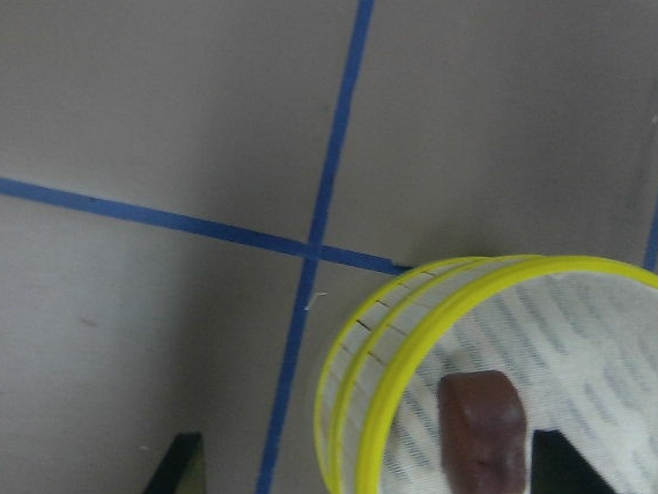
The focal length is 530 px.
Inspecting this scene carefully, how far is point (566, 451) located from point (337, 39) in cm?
29.2

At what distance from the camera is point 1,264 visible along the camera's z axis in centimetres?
32.9

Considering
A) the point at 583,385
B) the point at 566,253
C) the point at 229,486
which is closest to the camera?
the point at 583,385

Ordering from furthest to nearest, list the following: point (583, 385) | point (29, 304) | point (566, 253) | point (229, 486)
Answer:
point (566, 253) > point (229, 486) > point (29, 304) > point (583, 385)

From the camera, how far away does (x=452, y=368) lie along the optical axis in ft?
0.936

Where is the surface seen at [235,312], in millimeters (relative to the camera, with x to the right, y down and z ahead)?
(-62, 43, 351)

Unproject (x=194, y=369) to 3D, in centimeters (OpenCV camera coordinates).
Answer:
(-8.8, 8.0, 34.9)

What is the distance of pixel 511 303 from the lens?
0.950 ft

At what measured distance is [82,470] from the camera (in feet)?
1.126

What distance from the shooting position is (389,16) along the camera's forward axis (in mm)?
355

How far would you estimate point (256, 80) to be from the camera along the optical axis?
34.5cm

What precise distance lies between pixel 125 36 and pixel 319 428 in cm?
27.5

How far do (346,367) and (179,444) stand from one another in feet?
0.596

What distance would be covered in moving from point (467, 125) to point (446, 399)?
0.194 metres

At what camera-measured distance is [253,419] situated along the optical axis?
357 millimetres

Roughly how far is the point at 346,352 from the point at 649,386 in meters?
0.173

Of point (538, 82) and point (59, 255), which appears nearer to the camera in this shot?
point (59, 255)

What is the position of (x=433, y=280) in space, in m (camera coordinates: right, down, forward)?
(0.058, 0.019, 0.299)

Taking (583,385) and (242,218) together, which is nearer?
(583,385)

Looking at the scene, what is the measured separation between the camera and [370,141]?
358 millimetres

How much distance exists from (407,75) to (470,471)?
246mm

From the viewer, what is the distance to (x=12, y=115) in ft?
1.064

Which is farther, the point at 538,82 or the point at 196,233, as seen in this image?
the point at 538,82
